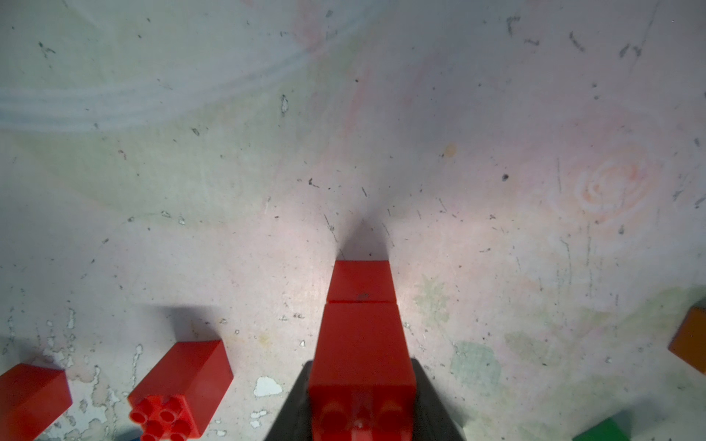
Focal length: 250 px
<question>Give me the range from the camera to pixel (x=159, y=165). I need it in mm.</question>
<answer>136</answer>
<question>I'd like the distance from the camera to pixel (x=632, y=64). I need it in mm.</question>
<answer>115</answer>
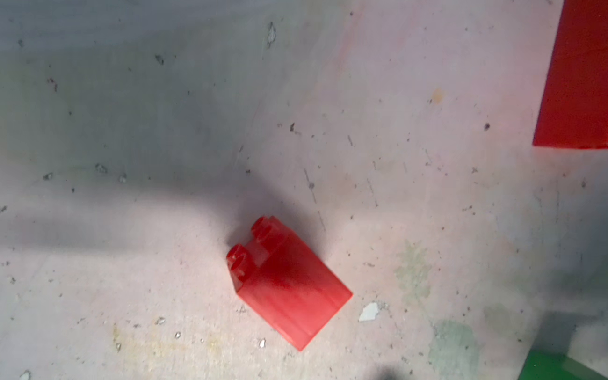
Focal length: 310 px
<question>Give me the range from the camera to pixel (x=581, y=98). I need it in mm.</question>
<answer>171</answer>
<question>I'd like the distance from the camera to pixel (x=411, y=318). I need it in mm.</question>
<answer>179</answer>
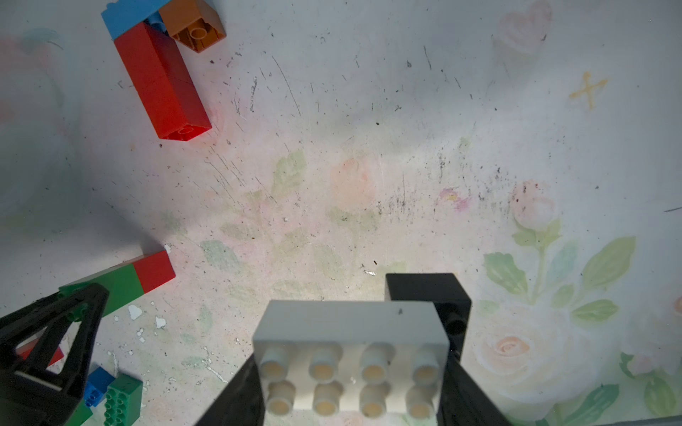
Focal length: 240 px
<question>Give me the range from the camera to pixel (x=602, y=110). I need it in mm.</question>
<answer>190</answer>
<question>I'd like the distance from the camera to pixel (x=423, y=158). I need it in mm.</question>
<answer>215</answer>
